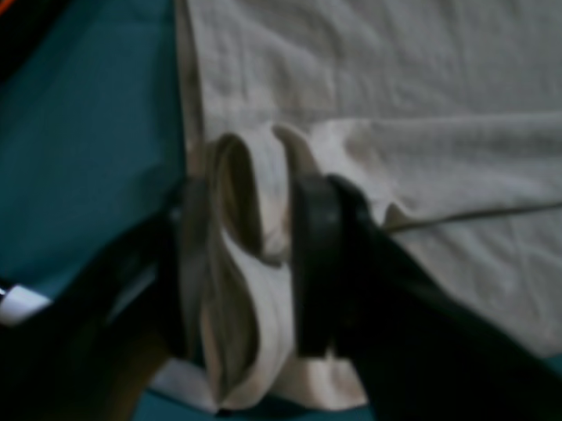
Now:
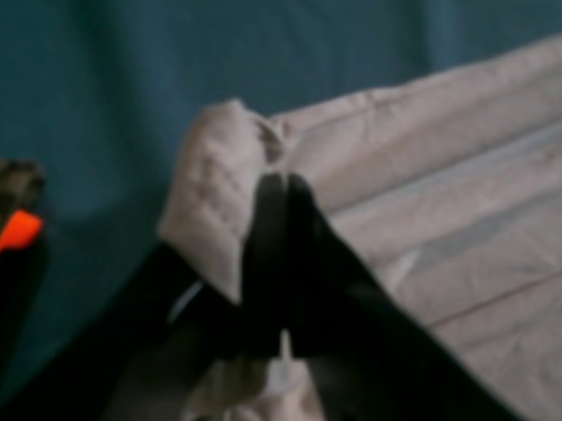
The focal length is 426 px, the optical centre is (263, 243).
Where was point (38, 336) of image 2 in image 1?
[116, 16]
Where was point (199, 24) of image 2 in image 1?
out of view
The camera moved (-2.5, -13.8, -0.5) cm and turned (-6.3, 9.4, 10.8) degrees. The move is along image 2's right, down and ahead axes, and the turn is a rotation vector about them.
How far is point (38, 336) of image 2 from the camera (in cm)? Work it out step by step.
In image 1: (116, 16)
Lens distortion: small
Corrected for the turn = (116, 16) rotated by (6.3, -9.4, -10.8) degrees = (-34, -27)
Shift in y = -27 - 336 = -363 px
Pixels from centre = -27 - 243 = -270 px
Depth = (focal length × move down - pixels from centre × move ahead) / shift = (426 × (-13.8) - (-270) × (-0.5)) / (-363) = (-5878.8 - 135) / (-363) = -6013.8 / (-363) = 16.6 cm
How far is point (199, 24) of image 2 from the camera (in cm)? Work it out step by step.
In image 1: out of view, so can't triangulate
Depth by eye ≈ 17.0 cm
